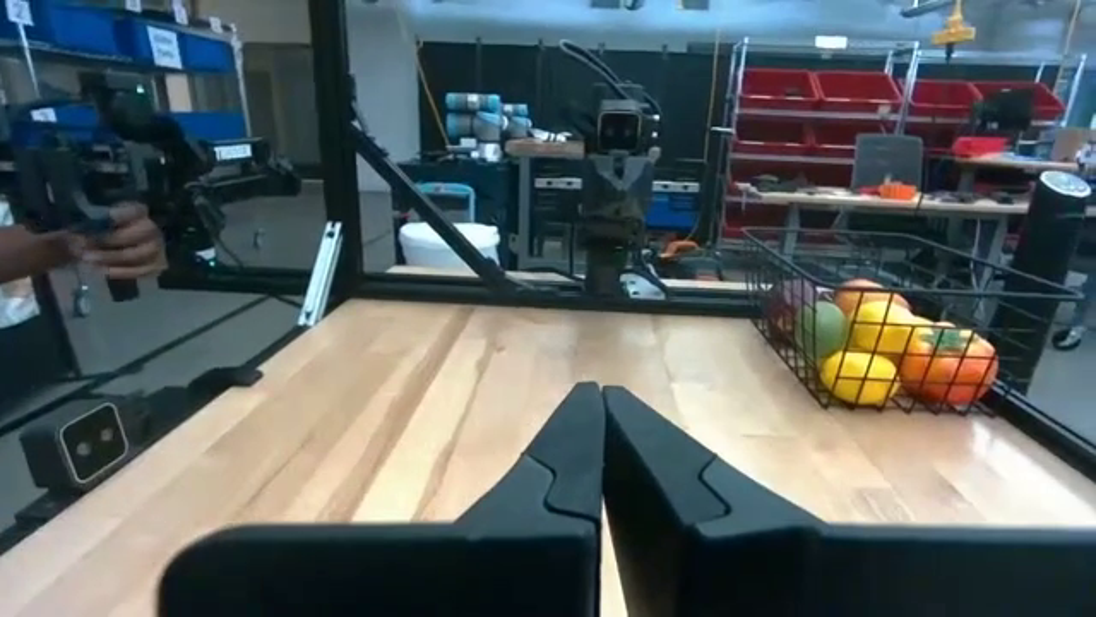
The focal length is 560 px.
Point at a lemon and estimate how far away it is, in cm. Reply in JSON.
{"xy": [858, 374], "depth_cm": 50.6}
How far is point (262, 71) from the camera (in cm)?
462.2
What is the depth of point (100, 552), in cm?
31.9
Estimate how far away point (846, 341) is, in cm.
51.0
